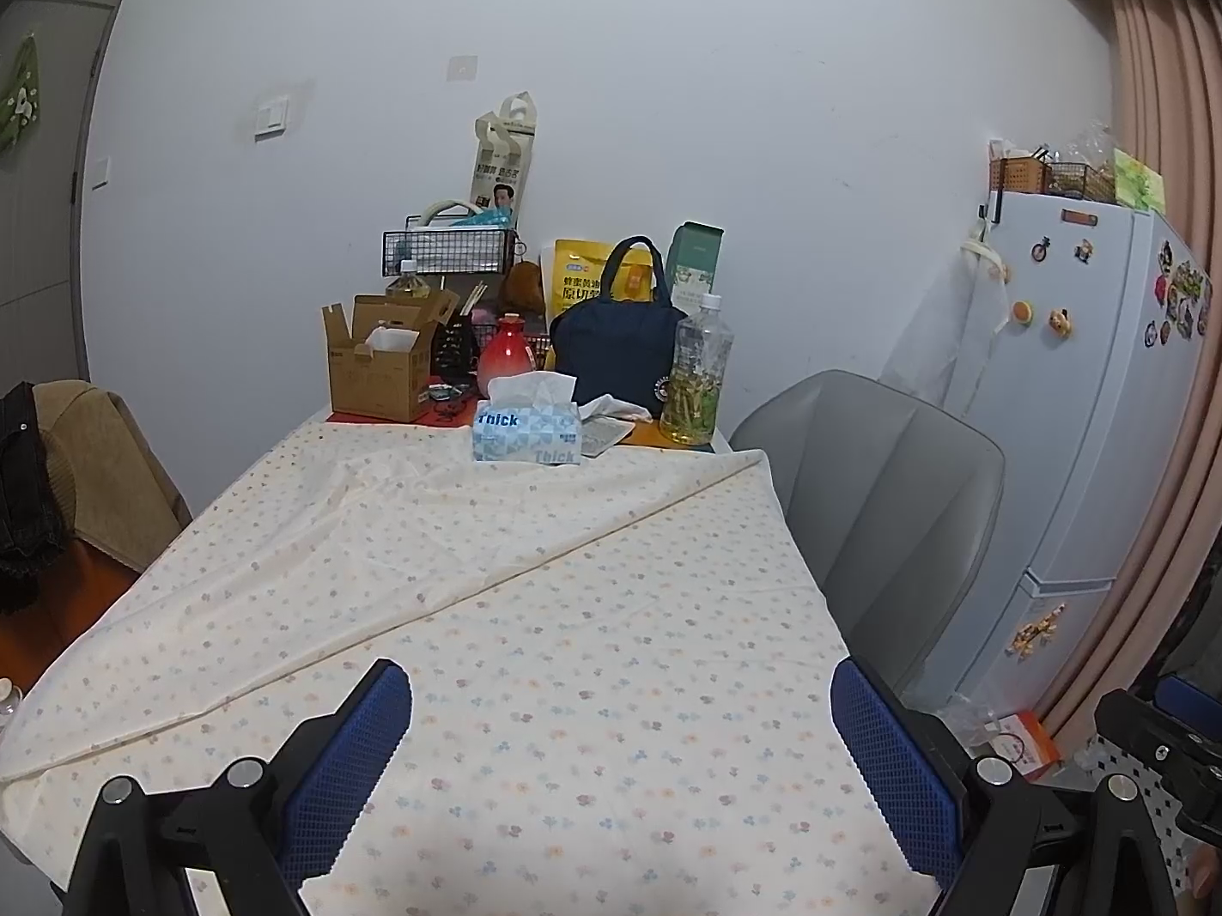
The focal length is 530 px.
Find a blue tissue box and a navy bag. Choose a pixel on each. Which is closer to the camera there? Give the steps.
Blue tissue box: pixel (544, 435), depth ≈ 63.4 cm
Navy bag: pixel (616, 350), depth ≈ 81.2 cm
Comparison: 63.4 < 81.2
Answer: blue tissue box
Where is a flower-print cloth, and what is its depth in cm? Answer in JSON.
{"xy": [620, 834], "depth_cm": 26.6}
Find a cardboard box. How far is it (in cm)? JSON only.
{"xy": [382, 385], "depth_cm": 71.6}
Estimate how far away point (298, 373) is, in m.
1.101
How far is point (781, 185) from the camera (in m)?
0.970
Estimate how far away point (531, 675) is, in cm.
36.9
